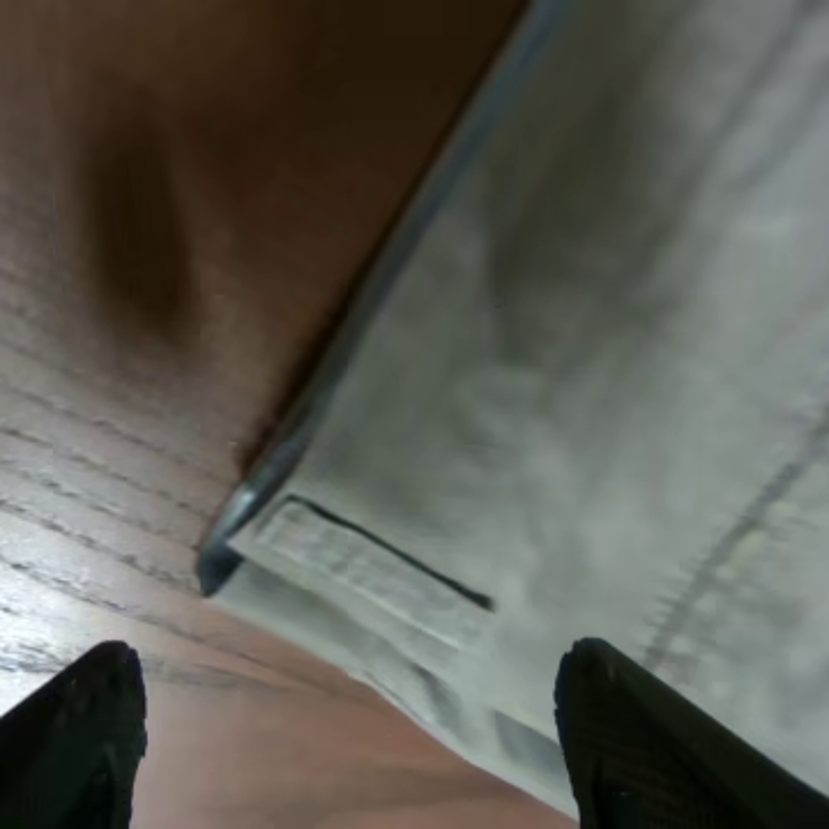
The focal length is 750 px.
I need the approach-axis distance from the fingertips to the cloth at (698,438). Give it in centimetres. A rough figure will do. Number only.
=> 7
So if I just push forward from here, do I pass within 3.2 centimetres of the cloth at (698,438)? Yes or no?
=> no
